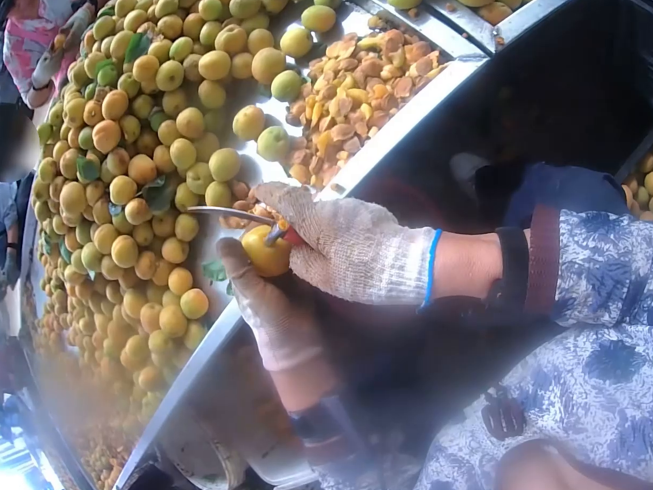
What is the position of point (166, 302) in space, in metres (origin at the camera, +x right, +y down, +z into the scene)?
(-0.268, 0.092, 0.492)

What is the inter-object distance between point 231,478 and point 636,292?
866mm

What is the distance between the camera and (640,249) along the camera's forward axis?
0.152 m

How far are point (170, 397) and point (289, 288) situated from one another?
385mm

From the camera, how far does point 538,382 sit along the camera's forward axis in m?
0.205

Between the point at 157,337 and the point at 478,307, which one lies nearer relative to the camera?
the point at 478,307

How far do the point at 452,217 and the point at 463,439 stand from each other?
0.476 metres

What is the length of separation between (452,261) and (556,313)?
0.313 ft

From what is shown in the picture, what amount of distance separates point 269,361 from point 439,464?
17.3 centimetres

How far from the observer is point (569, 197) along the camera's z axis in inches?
8.85

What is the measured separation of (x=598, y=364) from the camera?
0.526 ft

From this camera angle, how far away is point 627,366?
13.8cm

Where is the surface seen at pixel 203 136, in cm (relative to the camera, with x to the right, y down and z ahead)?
(-18.8, -15.4, 44.2)

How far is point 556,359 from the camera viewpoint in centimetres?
20.3

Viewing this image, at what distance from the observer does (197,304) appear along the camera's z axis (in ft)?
1.546

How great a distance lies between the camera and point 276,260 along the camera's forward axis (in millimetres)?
283

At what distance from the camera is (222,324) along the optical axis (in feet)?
1.398

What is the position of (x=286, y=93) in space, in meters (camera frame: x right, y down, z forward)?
(-0.060, -0.193, 0.396)

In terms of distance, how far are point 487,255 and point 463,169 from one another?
1.611 feet
